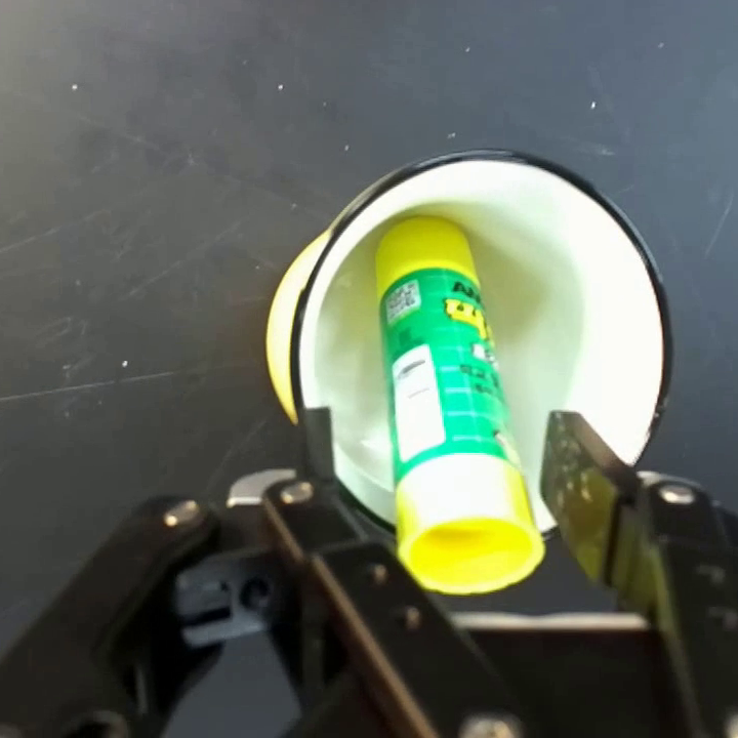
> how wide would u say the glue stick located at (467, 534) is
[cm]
It measures about 2.7cm.
